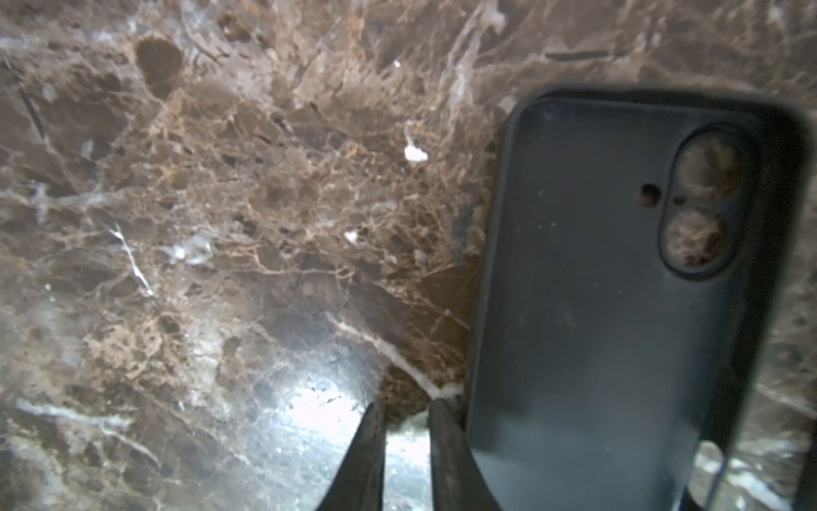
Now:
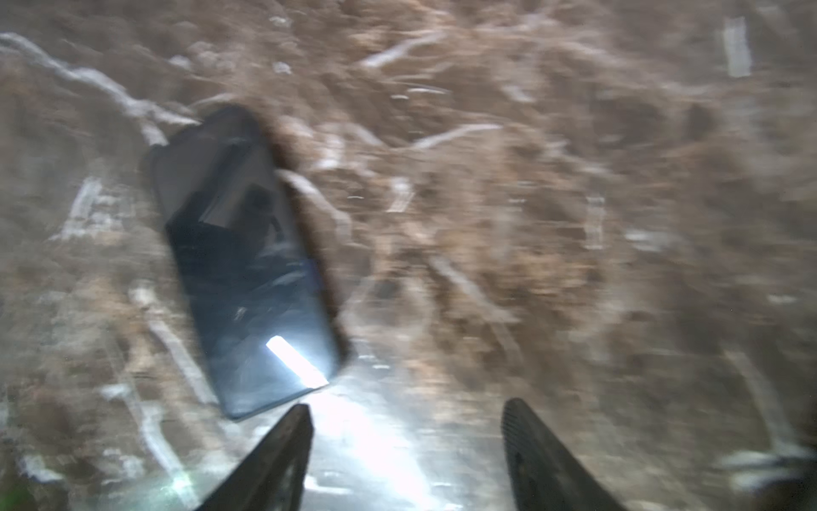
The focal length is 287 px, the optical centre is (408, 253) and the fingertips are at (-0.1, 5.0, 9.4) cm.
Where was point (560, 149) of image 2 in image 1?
[46, 197]
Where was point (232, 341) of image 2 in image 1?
out of view
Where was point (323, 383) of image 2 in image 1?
out of view
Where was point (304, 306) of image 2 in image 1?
out of view
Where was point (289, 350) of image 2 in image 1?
out of view
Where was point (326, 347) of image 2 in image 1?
out of view
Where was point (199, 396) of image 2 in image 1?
out of view
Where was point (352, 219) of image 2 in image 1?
out of view
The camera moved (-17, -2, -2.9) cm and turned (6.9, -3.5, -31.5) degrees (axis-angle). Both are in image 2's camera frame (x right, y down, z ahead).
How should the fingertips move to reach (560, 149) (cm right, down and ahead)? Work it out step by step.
Same point in image 1: (46, 197)
Lens distortion: small
Without the rotation = (46, 197) rotated by (-6.9, 3.5, 31.5) degrees = (167, 78)
Disparity in x = 167 - 560 = -393 px
Pixels from centre = 167 - 408 = -241 px
Depth = (focal length * move right - pixels from centre * move ahead) / disparity = (287 * (-17) - (-241) * (-2.9)) / (-393) = (-4879 - 698.9) / (-393) = -5577.9 / (-393) = 14.2 cm
Right of the camera: about 7.5 cm
Down from the camera: about -4.8 cm
From the fingertips = (right, down, depth) - fingertips = (7.5, -4.8, 14.2) - (-0.1, 5.0, 9.4) = (7.6, -9.8, 4.8) cm
Between the fingers? no
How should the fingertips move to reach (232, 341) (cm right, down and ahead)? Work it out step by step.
Same point in image 1: out of view, so can't triangulate
Depth by eye: about 15.2 cm
Right of the camera: about -9.4 cm
Down from the camera: about 4.4 cm
From the fingertips = (right, down, depth) - fingertips = (-9.4, 4.4, 15.2) - (-0.1, 5.0, 9.4) = (-9.3, -0.6, 5.8) cm
Between the fingers? no
